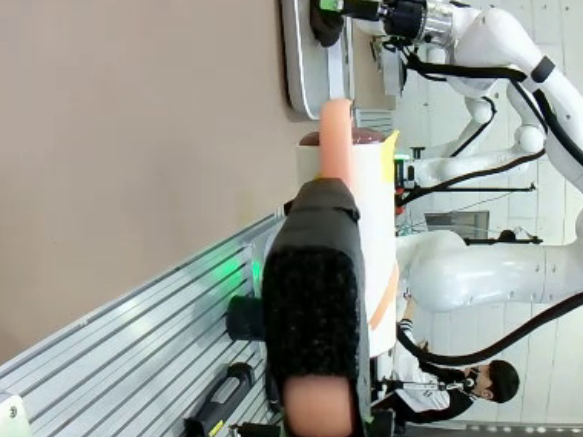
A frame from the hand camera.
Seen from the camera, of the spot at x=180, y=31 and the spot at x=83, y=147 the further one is the spot at x=180, y=31.
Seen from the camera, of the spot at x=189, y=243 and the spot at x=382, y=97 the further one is the spot at x=382, y=97.
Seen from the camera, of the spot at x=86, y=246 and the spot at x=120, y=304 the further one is the spot at x=120, y=304.
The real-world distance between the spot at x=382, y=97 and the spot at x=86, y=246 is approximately 2603 millimetres.
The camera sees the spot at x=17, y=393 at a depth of 470 millimetres.
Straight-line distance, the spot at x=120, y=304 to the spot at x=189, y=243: 182 millimetres.
